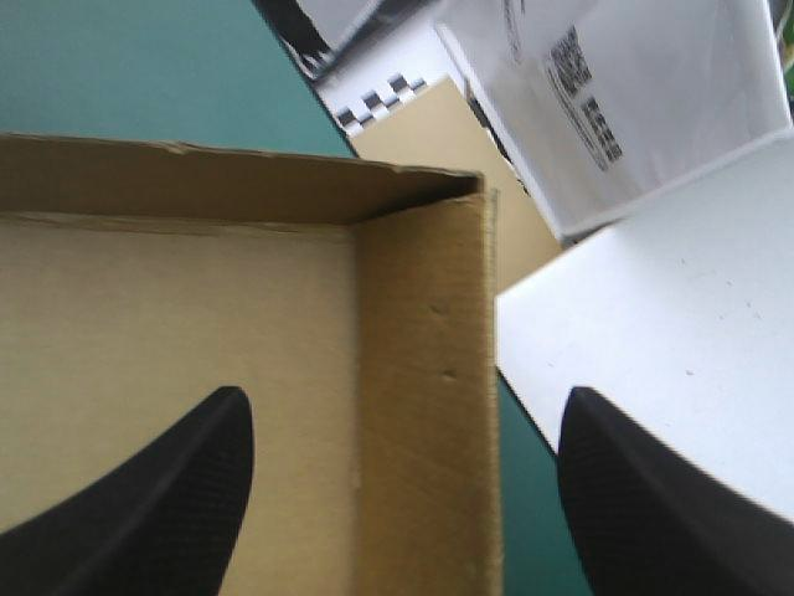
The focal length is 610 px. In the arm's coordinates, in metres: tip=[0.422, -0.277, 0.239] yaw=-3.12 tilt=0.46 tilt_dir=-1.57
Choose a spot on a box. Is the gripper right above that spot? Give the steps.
Box: pixel (185, 311)
Going straight down, the gripper lands at: (393, 375)
Error right in the image ≈ -0.097 m
Error up in the image ≈ 0.027 m
Image right, in the arm's axes = (cos(yaw), sin(yaw)) = (cos(-3.12), sin(-3.12)) = (-1.000, -0.022)
Image up, in the arm's axes = (-sin(yaw), cos(yaw)) = (0.022, -1.000)
Move = error right × image right + error up × image up = -0.097 × (-1.000, -0.022) + 0.027 × (0.022, -1.000) = (0.098, -0.025) m
New position = tip + move = (0.422, -0.277) + (0.098, -0.025) = (0.520, -0.302) m
Length of the move = √(0.098² + (-0.025)²) = 0.101 m
Lined up (within 0.02 m)? 0.101 ≥ 0.02, so no
